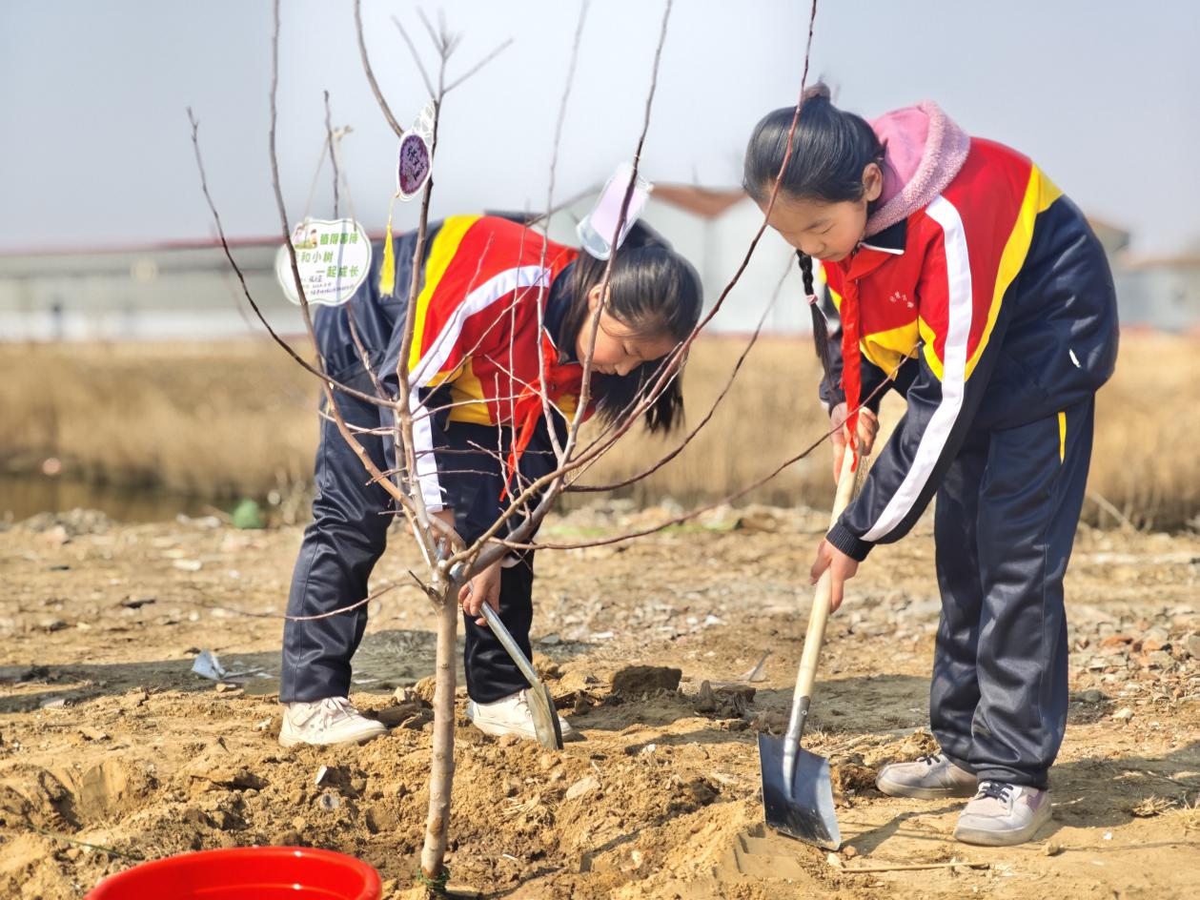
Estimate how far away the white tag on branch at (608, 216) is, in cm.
286.3
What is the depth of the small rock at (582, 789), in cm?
298.0
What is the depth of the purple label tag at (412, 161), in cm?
226.6
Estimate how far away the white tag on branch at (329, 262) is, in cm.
288.7
